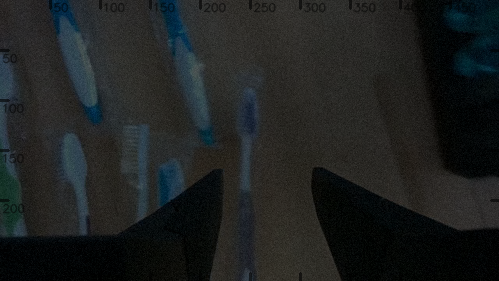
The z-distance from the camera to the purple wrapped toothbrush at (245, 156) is 0.167 m.
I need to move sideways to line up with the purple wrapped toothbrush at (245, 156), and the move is 0.012 m left.
